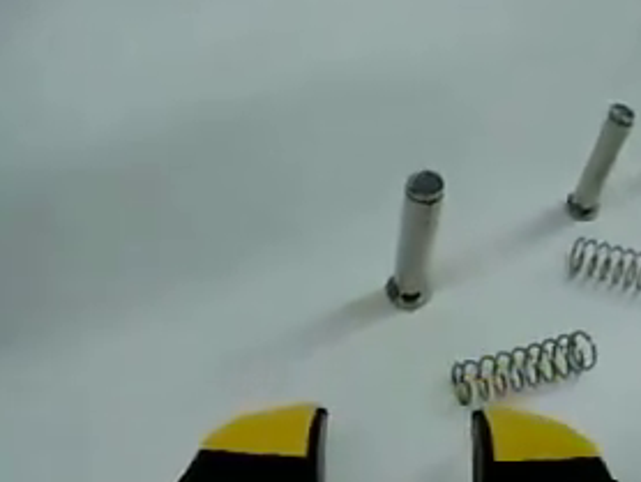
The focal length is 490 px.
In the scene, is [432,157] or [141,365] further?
[432,157]

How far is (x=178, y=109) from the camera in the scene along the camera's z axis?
0.908 feet

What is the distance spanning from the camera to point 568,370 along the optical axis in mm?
160

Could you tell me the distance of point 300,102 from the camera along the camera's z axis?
0.276 meters

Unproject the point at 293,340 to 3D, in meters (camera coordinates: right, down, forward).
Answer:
(-0.010, 0.036, 0.177)

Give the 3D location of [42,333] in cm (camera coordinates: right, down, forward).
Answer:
(-11.8, 4.1, 18.0)

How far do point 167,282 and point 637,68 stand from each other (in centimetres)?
36.2

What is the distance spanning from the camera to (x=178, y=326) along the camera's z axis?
18.3 cm

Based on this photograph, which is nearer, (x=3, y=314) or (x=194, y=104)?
(x=3, y=314)

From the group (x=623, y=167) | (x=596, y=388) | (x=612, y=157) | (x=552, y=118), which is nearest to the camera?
(x=596, y=388)

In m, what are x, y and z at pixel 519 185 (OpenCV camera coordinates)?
(0.097, -0.026, 0.224)

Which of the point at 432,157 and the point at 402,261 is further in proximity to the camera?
the point at 432,157

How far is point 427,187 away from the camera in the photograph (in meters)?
0.142

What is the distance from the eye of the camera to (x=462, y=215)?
213 mm

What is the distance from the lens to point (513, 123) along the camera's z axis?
257 mm

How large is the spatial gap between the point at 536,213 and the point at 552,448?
0.489ft

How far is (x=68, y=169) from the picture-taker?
246 millimetres

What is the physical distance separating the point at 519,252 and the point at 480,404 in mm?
74

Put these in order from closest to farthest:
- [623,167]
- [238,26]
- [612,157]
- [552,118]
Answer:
[612,157], [623,167], [552,118], [238,26]

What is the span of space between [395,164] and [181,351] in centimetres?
13.5

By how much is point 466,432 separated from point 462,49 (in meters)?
0.265

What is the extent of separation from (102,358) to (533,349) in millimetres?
164

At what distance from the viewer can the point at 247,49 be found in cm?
32.2
